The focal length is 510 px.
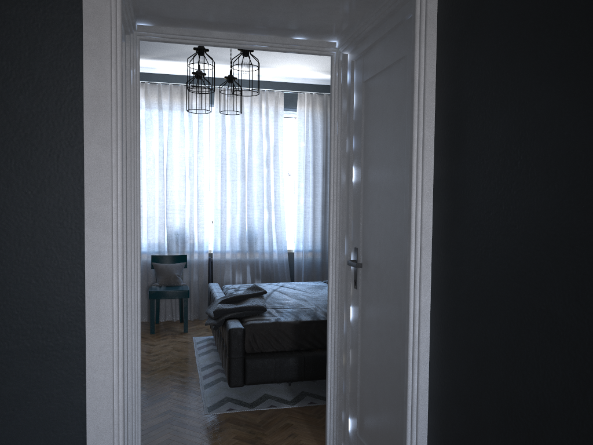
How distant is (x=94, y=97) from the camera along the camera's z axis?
1.52 m

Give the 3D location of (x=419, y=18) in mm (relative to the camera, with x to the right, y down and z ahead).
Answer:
(425, -732, 1774)

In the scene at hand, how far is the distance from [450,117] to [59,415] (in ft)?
5.07

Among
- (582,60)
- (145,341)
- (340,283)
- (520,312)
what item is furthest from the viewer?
(145,341)

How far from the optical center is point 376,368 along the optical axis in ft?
7.75

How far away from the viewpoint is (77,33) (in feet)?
5.02

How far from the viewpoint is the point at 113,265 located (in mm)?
1566

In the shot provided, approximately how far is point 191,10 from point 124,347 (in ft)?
5.14

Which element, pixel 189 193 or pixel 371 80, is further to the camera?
pixel 189 193

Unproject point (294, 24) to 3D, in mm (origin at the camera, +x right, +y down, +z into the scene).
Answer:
(-9, -965, 2399)

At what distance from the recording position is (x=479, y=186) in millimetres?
1517

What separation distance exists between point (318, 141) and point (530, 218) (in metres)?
5.20

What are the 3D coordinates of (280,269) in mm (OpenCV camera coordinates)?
(-195, 472, 6303)

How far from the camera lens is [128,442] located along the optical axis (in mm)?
2502

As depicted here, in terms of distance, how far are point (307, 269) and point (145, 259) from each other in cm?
195

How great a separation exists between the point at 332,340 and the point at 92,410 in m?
1.44

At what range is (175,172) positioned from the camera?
6039mm

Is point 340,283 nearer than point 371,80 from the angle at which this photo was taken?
No

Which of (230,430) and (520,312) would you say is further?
(230,430)

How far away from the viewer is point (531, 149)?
4.26 ft

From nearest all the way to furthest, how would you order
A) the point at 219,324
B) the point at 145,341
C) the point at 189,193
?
the point at 219,324 < the point at 145,341 < the point at 189,193

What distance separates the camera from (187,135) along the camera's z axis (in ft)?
19.8

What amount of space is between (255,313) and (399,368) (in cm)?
179
